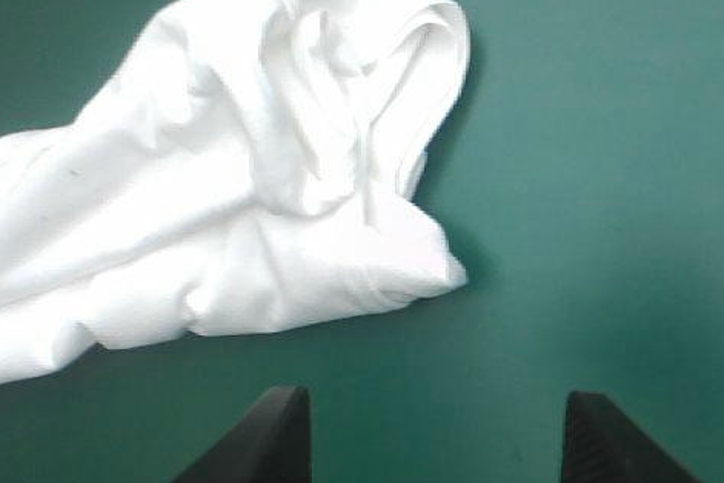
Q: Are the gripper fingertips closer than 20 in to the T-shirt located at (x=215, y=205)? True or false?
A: true
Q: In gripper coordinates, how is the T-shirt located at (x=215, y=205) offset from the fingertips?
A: left: 3.5 in, down: 0.8 in and forward: 7.5 in
